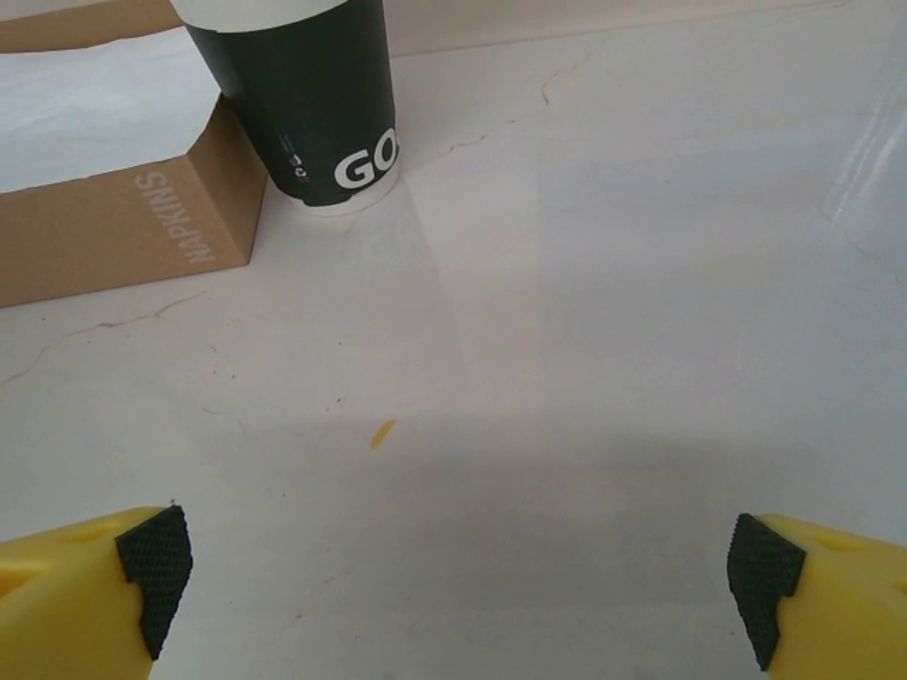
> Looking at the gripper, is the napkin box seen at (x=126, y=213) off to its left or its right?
I'm going with left.
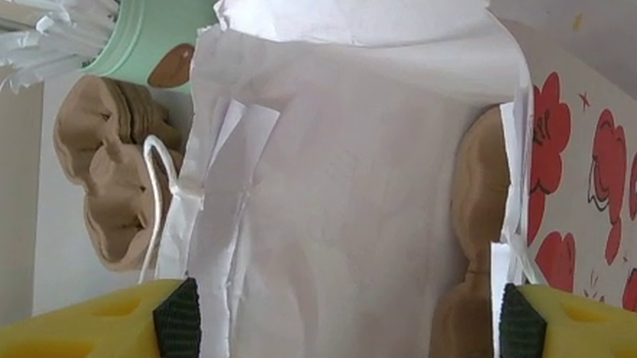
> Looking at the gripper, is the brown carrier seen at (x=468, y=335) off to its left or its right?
I'm going with right.
